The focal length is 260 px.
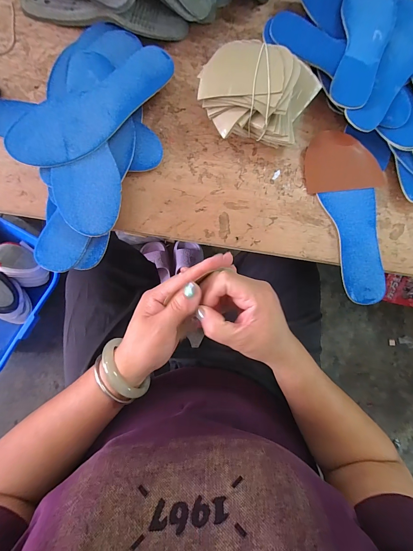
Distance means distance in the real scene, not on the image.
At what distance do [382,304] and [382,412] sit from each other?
436mm

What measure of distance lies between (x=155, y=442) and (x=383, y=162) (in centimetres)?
49.0

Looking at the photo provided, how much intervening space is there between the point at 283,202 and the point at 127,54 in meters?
0.296

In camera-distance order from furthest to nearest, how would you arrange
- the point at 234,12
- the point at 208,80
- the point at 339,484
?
the point at 234,12
the point at 208,80
the point at 339,484

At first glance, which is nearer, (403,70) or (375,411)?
(403,70)

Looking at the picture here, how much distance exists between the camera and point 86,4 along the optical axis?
0.385 meters

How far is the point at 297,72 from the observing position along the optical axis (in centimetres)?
34.1

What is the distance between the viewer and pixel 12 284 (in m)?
0.884

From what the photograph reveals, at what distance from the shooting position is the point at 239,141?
399 millimetres

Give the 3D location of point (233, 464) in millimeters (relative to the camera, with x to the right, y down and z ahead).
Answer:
(21, 142, 198)

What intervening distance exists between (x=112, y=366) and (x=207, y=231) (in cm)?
21.0

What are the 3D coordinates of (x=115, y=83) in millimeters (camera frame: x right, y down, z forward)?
(-120, -253, 348)

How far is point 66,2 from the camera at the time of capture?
390mm

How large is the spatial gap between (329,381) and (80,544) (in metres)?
0.267

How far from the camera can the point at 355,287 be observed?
0.376 m

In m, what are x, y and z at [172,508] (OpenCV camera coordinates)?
(-0.023, 0.157, 0.177)

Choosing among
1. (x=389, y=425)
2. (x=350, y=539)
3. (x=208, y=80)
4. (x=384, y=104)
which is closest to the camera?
(x=350, y=539)

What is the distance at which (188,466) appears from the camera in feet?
0.646

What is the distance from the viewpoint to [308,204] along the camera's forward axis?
39.7cm

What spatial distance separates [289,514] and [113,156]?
40.2 centimetres

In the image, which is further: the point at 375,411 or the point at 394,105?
the point at 375,411

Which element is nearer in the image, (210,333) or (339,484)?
(210,333)

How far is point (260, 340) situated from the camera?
251mm
